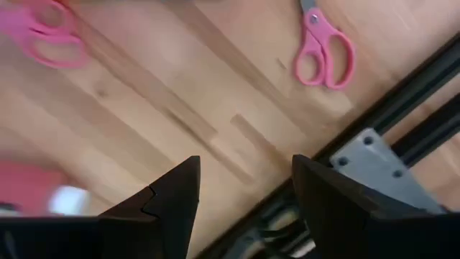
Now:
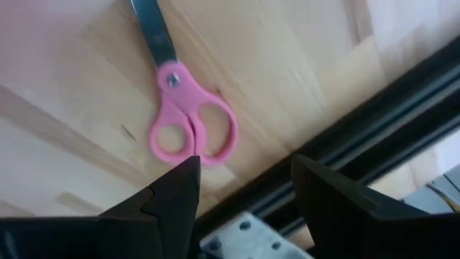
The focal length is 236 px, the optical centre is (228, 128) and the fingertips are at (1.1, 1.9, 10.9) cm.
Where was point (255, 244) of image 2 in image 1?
[378, 164]
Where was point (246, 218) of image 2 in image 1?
[368, 133]
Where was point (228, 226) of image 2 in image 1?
[354, 139]
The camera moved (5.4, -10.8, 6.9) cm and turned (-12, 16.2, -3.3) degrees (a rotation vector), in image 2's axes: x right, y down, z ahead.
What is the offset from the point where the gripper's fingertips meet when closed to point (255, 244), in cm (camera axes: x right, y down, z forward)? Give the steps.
Match in image 1: (378, 164)
Lens distortion: small
With the camera's turn undone = (378, 164) rotated by (12, -16.2, 3.3) degrees = (295, 118)
Shift in y = 118 - 244 = -126 px
Pixels from centre = 118 - 128 = -10 px
Depth = (focal length · move down - pixels from centre · move ahead) / shift = (236 · (-10.8) - (-10) · 6.9) / (-126) = (-2548.8 - (-69)) / (-126) = -2479.8 / (-126) = 19.7 cm
Right of the camera = (x - centre x) · depth / focal length = (255 - 228) · 19.7 / 236 = 2.3 cm
Down from the camera = (y - centre y) · depth / focal length = (244 - 128) · 19.7 / 236 = 9.7 cm
Offset = (right, down, depth) - fingertips = (2.3, 9.7, 19.7) - (1.1, 1.9, 10.9) = (1.2, 7.8, 8.8) cm
Between the fingers? no
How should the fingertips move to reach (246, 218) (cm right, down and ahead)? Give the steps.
Match in image 1: (368, 133)
Lens distortion: small
With the camera's turn undone = (368, 133) rotated by (12, -16.2, 3.3) degrees = (291, 91)
Shift in y = 91 - 218 = -127 px
Pixels from centre = 91 - 128 = -37 px
Depth = (focal length · move down - pixels from centre · move ahead) / shift = (236 · (-10.8) - (-37) · 6.9) / (-127) = (-2548.8 - (-255.3)) / (-127) = -2293.5 / (-127) = 18.1 cm
Right of the camera = (x - centre x) · depth / focal length = (246 - 228) · 18.1 / 236 = 1.4 cm
Down from the camera = (y - centre y) · depth / focal length = (218 - 128) · 18.1 / 236 = 6.9 cm
Offset = (right, down, depth) - fingertips = (1.4, 6.9, 18.1) - (1.1, 1.9, 10.9) = (0.3, 5.0, 7.2) cm
Between the fingers? no
